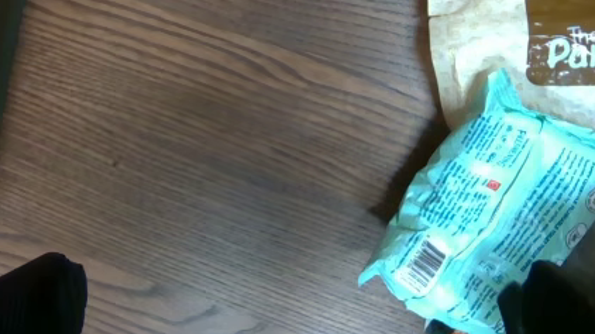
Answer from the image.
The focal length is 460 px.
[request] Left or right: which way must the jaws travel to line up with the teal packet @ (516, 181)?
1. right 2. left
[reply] 1
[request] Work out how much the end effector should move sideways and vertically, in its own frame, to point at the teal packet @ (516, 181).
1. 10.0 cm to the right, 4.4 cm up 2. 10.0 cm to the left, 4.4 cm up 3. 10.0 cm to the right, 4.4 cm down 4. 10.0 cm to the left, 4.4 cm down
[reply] 3
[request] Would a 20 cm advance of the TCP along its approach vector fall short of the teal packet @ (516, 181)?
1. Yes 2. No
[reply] 2
